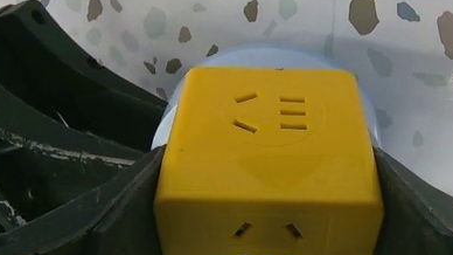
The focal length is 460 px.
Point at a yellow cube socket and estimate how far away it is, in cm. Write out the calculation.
Pixel: (269, 207)
Edge pixels: (157, 191), (380, 196)
Apparent size = √((380 - 157)² + (196 - 191)²) = 223 px
Actual size ≈ 5.6 cm
Depth = focal length · actual size / apparent size = 460 · 5.6 / 223 = 11.6 cm
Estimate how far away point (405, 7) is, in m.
0.207
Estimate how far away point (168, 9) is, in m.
0.269
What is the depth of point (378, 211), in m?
0.115
